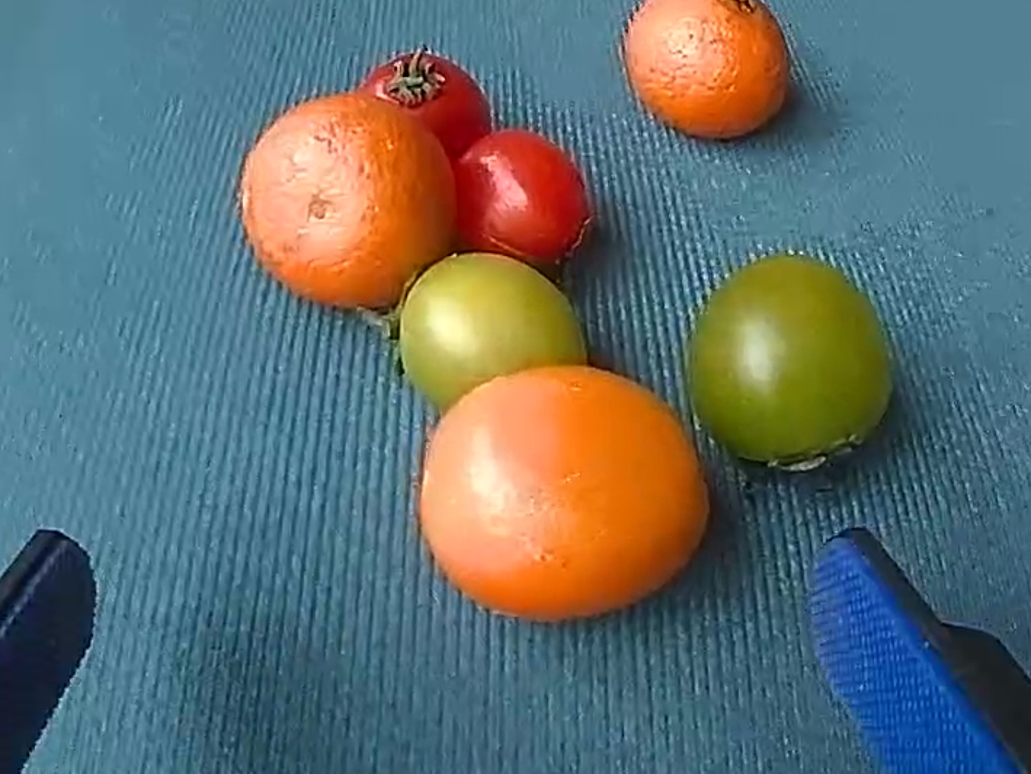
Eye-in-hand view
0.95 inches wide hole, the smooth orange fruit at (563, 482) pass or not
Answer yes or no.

No.

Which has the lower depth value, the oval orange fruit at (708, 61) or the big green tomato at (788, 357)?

The big green tomato is closer.

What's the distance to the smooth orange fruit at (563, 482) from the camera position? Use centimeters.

11.5 centimeters or so.

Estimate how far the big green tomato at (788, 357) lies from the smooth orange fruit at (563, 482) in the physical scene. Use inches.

Close to 1.7 inches.

